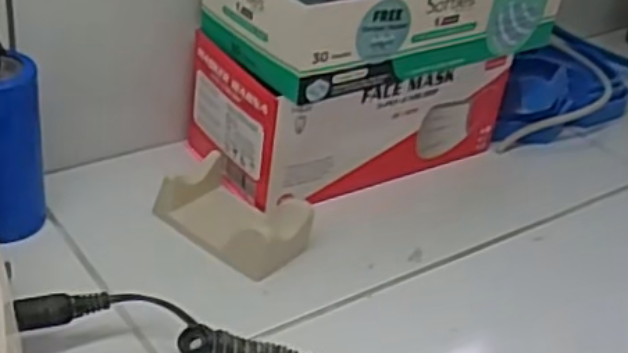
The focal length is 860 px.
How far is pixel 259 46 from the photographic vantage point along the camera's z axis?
49.6 cm

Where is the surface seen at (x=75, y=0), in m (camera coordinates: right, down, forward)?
(-0.142, -0.105, 0.511)

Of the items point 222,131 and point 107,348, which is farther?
point 222,131

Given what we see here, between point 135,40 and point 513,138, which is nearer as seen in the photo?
point 135,40

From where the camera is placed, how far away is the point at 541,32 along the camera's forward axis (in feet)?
1.888

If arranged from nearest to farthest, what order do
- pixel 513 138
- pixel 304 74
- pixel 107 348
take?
pixel 107 348 → pixel 304 74 → pixel 513 138

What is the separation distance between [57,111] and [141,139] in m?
0.062

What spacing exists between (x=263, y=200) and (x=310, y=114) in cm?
6.3

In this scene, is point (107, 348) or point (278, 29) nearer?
point (107, 348)

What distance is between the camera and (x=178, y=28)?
1.808 ft

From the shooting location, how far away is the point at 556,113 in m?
0.649

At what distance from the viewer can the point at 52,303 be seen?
0.409 m

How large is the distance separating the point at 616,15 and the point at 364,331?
1.404 feet

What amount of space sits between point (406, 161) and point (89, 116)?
21.3 cm

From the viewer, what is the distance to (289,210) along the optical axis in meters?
0.503

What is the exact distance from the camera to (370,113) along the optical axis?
1.766 feet

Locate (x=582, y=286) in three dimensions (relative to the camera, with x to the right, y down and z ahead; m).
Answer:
(0.245, 0.101, 0.799)

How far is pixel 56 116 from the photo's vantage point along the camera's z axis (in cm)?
53.8

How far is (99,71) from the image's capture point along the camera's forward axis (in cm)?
53.8

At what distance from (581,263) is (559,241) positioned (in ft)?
0.090

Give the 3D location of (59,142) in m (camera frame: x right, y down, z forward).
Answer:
(-0.164, -0.022, 0.546)

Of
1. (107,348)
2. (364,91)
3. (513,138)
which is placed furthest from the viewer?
(513,138)

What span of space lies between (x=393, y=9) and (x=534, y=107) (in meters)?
0.189
